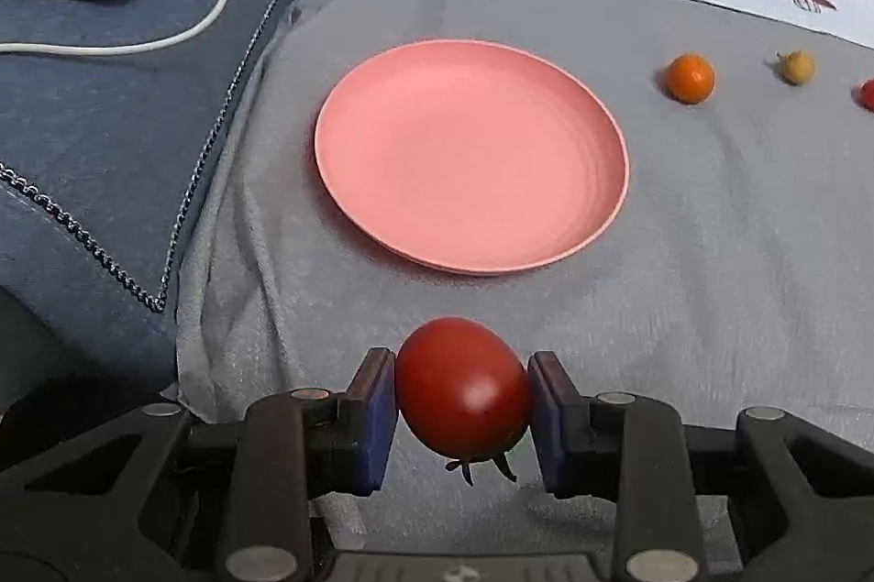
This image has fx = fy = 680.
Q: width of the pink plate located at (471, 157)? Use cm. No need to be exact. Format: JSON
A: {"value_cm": 20}
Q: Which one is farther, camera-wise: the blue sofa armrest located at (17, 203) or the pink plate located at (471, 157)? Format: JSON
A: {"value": "pink plate"}
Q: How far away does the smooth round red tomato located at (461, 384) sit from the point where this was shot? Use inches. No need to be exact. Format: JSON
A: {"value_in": 5}
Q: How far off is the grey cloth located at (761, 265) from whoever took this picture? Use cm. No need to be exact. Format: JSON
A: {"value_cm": 42}
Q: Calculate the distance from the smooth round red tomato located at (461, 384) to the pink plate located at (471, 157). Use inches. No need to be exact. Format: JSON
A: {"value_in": 13}
